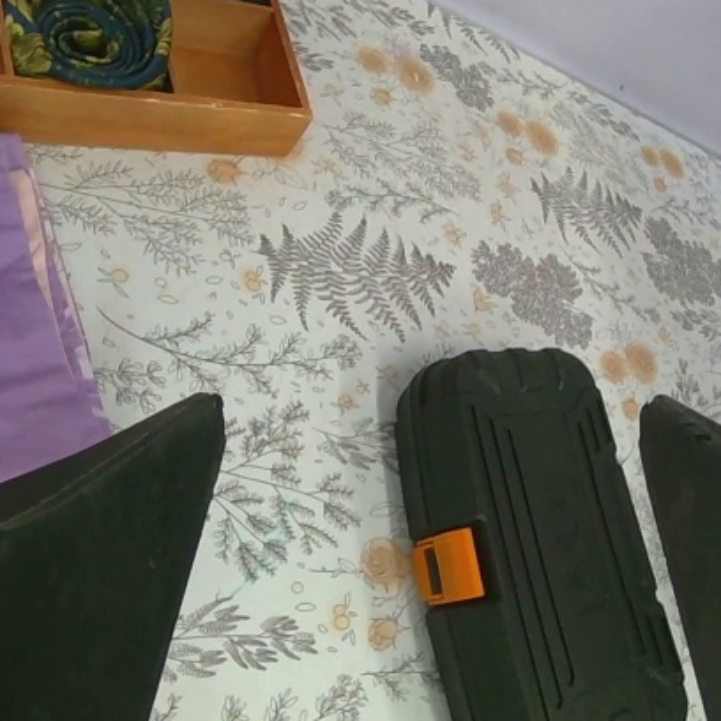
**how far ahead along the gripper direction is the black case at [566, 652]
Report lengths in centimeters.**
About 2 cm, forward only.

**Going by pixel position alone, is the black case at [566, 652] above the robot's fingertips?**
No.

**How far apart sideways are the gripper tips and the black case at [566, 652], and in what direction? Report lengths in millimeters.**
It's 69 mm to the right.

